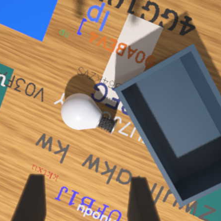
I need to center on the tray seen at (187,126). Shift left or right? right
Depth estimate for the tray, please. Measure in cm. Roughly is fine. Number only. 20
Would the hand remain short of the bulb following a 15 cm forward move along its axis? no
